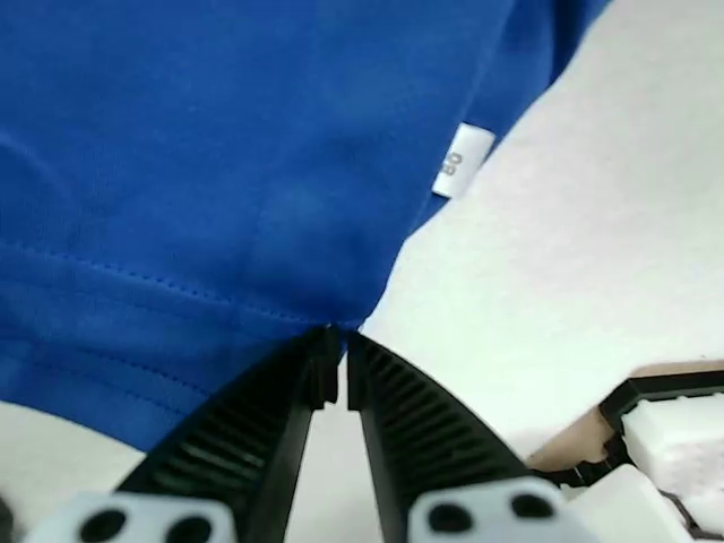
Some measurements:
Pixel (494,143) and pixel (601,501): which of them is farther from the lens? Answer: pixel (601,501)
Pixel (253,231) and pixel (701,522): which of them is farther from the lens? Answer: pixel (701,522)
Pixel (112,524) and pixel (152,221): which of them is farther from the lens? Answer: pixel (152,221)
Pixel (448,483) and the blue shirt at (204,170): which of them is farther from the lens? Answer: blue shirt at (204,170)
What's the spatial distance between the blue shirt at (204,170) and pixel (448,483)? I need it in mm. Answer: 76
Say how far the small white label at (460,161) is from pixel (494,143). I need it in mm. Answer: 8
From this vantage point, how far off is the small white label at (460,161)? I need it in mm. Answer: 112
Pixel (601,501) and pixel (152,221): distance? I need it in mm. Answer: 165
